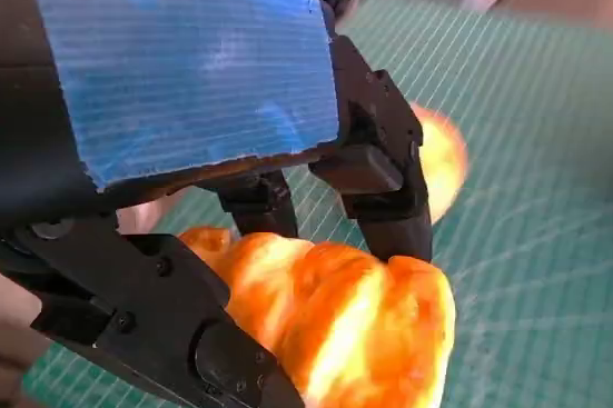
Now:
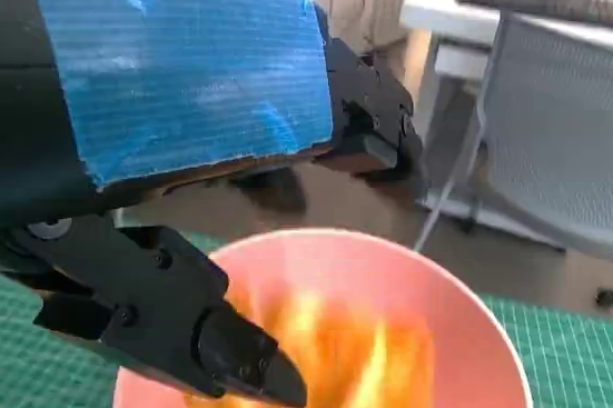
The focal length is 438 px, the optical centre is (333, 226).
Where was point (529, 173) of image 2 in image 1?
out of view
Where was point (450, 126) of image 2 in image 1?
out of view
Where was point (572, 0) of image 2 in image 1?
out of view
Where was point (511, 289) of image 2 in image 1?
out of view
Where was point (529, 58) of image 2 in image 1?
out of view
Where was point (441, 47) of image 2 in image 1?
out of view
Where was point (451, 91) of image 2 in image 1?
out of view
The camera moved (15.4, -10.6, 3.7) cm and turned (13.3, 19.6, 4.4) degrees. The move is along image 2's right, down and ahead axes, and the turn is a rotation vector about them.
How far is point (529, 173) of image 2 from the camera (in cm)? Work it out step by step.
Same point in image 1: out of view, so can't triangulate
Depth ≈ 84.4 cm
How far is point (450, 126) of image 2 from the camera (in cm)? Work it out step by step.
Same point in image 1: out of view, so can't triangulate
Depth ≈ 124.7 cm
